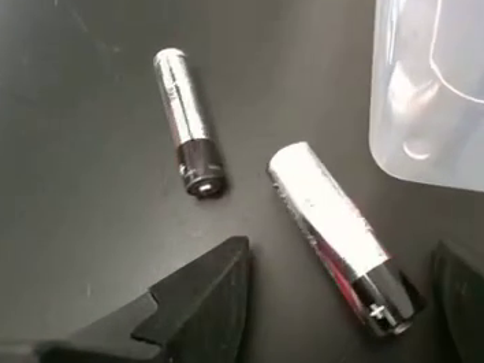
end effector tip to the whitish-silver battery located at (x=341, y=237) distance - 1.3 centimeters.
